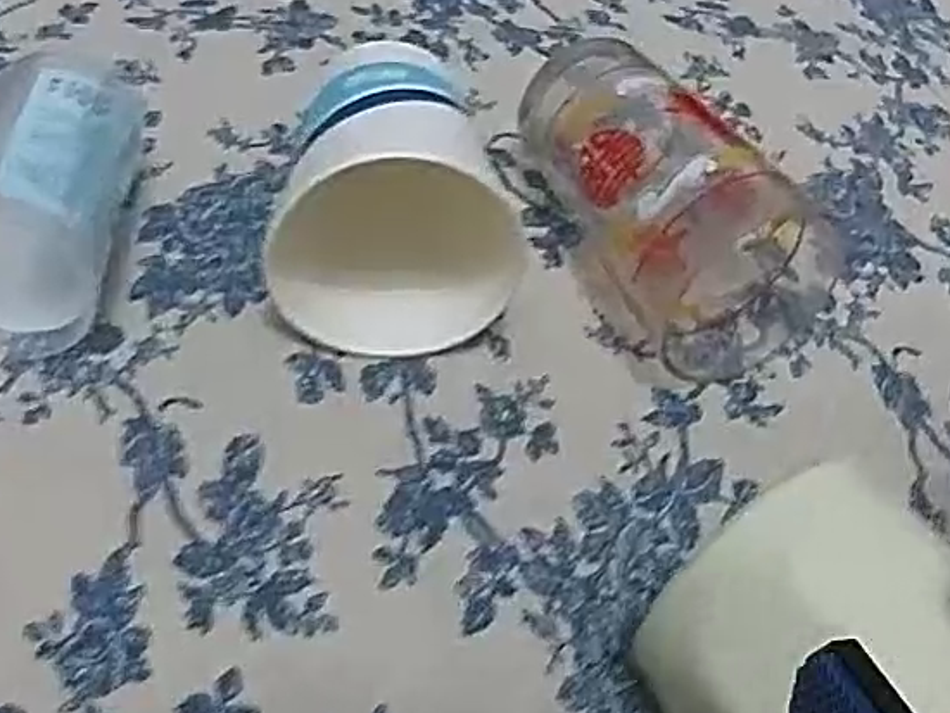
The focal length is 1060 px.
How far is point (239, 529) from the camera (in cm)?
27.2
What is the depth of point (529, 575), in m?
0.268
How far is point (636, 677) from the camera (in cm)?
25.2
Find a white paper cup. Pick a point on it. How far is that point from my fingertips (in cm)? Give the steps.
Where the fingertips would meet: at (371, 638), depth ≈ 13.1 cm
White paper cup: at (398, 252), depth ≈ 29.3 cm
Ahead = object depth - fingertip depth = 29.3 - 13.1 = 16.2 cm
Right of the fingertips ≈ 0.7 cm
Down from the fingertips ≈ -6.5 cm
Distance = sqrt(ahead^2 + right^2 + down^2) = sqrt(16.2^2 + 0.7^2 + (-6.5)^2) = 17.5 cm
